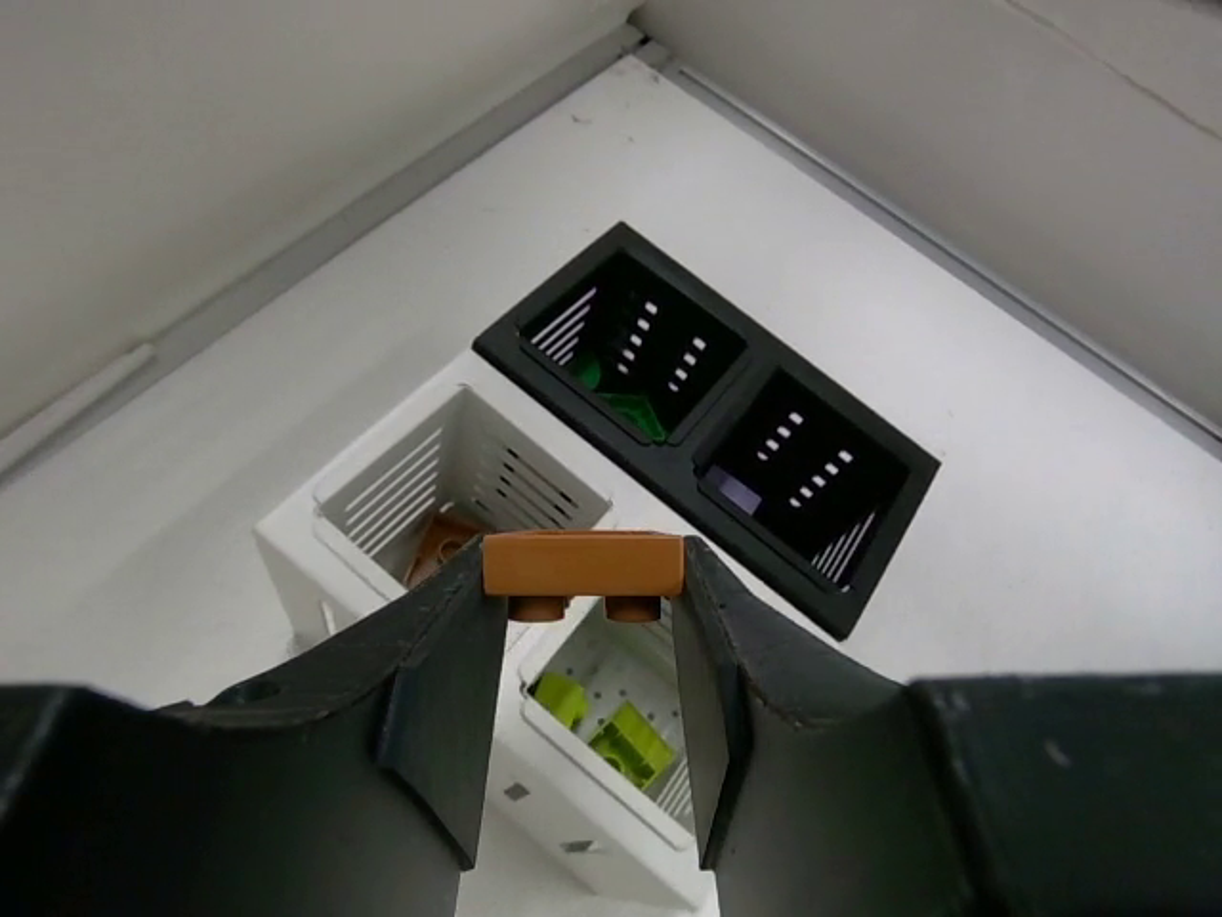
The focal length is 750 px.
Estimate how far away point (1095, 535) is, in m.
0.52
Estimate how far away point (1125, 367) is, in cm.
64.9
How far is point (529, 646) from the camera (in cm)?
24.9
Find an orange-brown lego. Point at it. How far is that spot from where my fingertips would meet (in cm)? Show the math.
Where the fingertips would meet: pixel (587, 550), depth ~ 14.9 cm
Orange-brown lego: pixel (583, 566), depth ~ 11.9 cm
Forward = object depth - fingertip depth = 11.9 - 14.9 = -3.0 cm
Right of the fingertips ~ 0.1 cm
Down from the fingertips ~ -0.1 cm
Distance = sqrt(forward**2 + right**2 + down**2) = sqrt((-3.0)**2 + 0.1**2 + (-0.1)**2) = 3.0 cm
